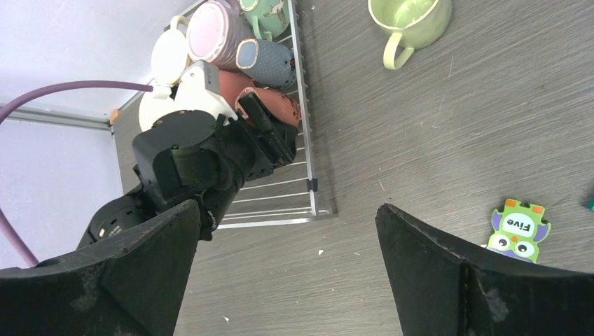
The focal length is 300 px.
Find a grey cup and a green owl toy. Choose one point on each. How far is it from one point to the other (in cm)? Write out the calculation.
Grey cup: pixel (265, 59), depth: about 42.8 cm
Green owl toy: pixel (520, 227), depth: about 34.2 cm
Offset in the image plane: about 37.3 cm
Depth offset = 42.8 - 34.2 = 8.6 cm
Total distance = sqrt(offset in the image plane^2 + depth offset^2) = sqrt(37.3^2 + 8.6^2) = 38.3 cm
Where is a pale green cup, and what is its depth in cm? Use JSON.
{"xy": [427, 21], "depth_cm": 35.1}
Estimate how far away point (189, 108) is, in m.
0.323
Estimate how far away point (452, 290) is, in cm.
8.0
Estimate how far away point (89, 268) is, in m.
0.068
